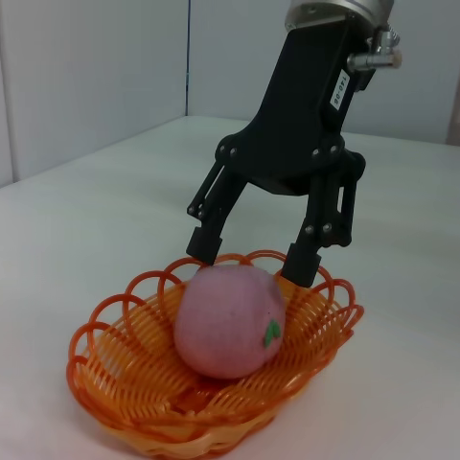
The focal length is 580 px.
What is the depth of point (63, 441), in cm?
27.7
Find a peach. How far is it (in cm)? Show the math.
Pixel: (230, 321)
Edge pixels: (230, 264), (230, 379)
Size in pixels = 379 - 264 = 115 px
Real size ≈ 6.0 cm
Distance from the camera = focal length * real size / size in pixels = 580 * 6.0 / 115 = 30.3 cm
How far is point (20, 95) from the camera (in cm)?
58.6
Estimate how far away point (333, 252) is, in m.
0.468
